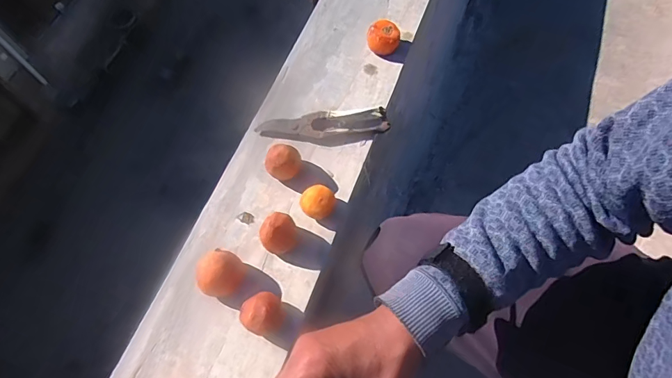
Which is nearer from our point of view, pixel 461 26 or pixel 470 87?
pixel 470 87

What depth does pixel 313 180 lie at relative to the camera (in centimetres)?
60.8

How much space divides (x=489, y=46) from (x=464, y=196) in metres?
0.431

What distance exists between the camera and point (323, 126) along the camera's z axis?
2.086 ft

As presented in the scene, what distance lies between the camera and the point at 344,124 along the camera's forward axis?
63.7 cm

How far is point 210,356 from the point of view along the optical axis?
20.26 inches

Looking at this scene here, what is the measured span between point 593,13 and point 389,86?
2.749ft

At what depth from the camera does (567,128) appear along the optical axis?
1.011 m

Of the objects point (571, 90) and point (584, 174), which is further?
point (571, 90)

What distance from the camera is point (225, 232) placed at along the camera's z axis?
0.584m

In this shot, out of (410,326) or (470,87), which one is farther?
(470,87)

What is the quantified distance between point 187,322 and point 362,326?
0.995ft

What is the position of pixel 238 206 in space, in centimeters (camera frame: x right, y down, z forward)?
(-13.9, 2.5, 60.1)

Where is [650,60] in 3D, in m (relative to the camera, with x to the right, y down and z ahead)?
(0.789, -0.323, 1.062)

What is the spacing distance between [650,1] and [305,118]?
1.112m

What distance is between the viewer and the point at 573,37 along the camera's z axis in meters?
1.117

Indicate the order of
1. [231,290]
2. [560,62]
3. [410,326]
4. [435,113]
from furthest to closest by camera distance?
1. [560,62]
2. [435,113]
3. [231,290]
4. [410,326]

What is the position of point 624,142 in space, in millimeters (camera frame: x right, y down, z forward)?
(213, -34, 312)

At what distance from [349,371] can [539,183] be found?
0.742 feet

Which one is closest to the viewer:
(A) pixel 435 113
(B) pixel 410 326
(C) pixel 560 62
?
(B) pixel 410 326

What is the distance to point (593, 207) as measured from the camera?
13.87 inches

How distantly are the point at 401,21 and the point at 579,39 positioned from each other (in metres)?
0.653

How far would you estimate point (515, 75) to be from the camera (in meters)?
1.054
